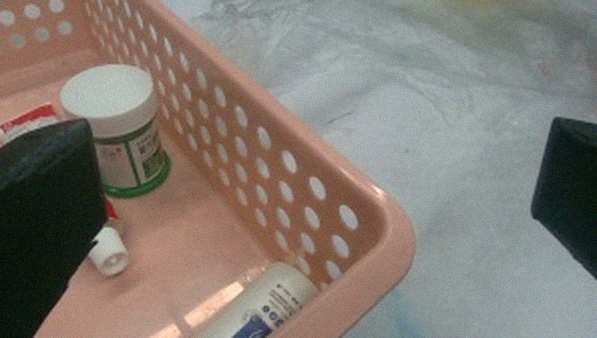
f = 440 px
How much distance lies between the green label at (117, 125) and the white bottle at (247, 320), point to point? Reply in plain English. Roughly 10.1 centimetres in a straight line.
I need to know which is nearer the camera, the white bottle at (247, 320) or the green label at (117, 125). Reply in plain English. The white bottle is the nearer one.
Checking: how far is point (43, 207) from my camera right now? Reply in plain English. Around 6.6 centimetres.
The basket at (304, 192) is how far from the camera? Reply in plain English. 15.4 centimetres.
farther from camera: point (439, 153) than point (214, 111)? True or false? True.
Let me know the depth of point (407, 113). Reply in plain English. The depth is 28.0 centimetres.
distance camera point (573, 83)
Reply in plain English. Somewhere near 30.9 centimetres.
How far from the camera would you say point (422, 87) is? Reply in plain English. The camera is 29.9 centimetres from point (422, 87).
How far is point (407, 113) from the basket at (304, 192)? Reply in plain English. Estimated: 15.0 centimetres.
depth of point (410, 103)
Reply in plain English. Depth: 28.7 centimetres.
